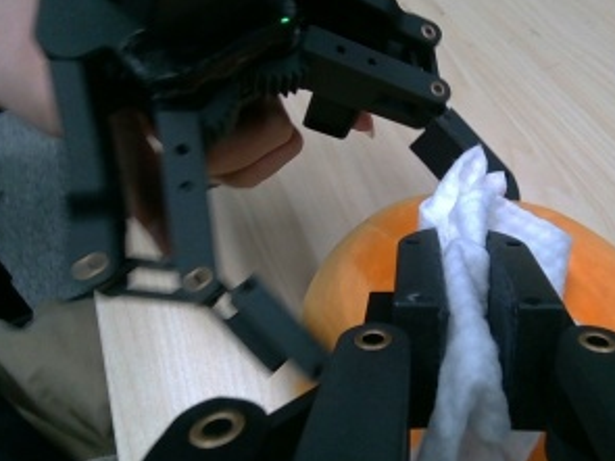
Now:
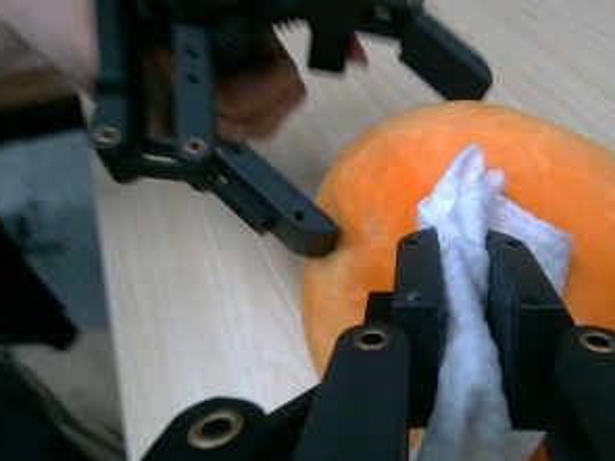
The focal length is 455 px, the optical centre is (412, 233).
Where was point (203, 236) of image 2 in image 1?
hidden
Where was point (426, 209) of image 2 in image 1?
moved
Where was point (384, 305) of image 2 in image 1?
on the gripper
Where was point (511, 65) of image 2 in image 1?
[513, 81]
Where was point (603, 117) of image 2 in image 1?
[597, 146]
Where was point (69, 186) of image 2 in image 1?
[6, 133]
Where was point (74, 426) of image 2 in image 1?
[33, 410]
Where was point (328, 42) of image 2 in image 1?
moved
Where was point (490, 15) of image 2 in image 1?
[494, 26]
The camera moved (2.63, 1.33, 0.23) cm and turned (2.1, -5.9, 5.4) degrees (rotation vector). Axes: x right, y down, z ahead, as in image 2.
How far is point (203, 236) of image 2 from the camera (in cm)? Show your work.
Match in image 1: hidden, so can't triangulate
Estimated depth ≈ 25.2 cm
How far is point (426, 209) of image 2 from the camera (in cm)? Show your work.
Match in image 1: it moved, so can't triangulate
Estimated depth ≈ 11.3 cm
